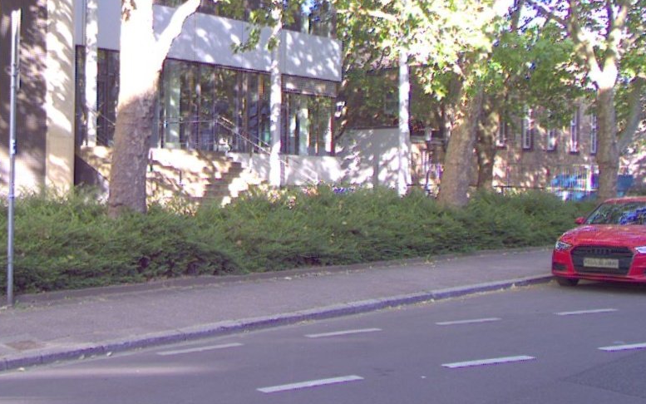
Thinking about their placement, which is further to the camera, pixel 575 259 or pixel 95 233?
pixel 575 259

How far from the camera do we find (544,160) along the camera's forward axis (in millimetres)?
57641

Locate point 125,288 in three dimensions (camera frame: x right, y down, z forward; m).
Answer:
(-2.46, 1.06, 10.23)

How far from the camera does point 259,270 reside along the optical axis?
485 inches

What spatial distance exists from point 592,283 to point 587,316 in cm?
374

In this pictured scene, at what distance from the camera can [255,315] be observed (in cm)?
936

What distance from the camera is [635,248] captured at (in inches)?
532

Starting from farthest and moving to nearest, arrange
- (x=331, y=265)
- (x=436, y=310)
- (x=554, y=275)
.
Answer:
(x=554, y=275) > (x=331, y=265) > (x=436, y=310)

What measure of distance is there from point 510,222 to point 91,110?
401 inches

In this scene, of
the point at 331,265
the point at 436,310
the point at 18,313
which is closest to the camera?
the point at 18,313

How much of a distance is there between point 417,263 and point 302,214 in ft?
6.99

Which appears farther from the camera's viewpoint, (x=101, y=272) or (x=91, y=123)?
(x=91, y=123)

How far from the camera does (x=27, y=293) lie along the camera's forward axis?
908 cm

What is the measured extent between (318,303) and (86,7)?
1308 centimetres

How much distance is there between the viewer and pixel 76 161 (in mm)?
20158

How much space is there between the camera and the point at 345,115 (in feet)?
150

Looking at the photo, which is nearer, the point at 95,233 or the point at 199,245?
the point at 95,233

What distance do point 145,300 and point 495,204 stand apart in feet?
35.9

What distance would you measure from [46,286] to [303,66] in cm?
2520

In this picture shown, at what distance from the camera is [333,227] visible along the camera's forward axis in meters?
14.7

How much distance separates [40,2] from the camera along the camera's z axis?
1821 centimetres

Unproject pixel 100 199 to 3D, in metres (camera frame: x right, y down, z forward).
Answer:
(-3.43, -0.04, 12.49)

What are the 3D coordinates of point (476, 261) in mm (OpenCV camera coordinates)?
(2657, 1015, 16011)
